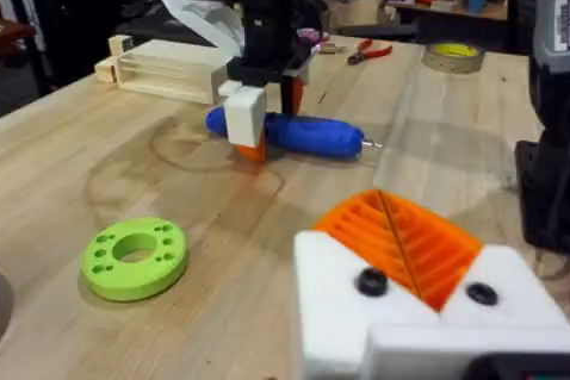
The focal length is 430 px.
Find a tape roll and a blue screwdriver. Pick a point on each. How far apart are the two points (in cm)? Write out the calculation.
Tape roll: at (451, 57), depth: about 76.5 cm
Blue screwdriver: at (316, 136), depth: about 51.7 cm
Offset in the image plane: about 30.5 cm
Depth offset = 76.5 - 51.7 = 24.8 cm
Distance = sqrt(offset in the image plane^2 + depth offset^2) = sqrt(30.5^2 + 24.8^2) = 39.3 cm
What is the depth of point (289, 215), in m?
0.447
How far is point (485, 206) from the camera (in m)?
0.457
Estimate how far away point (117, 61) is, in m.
0.723
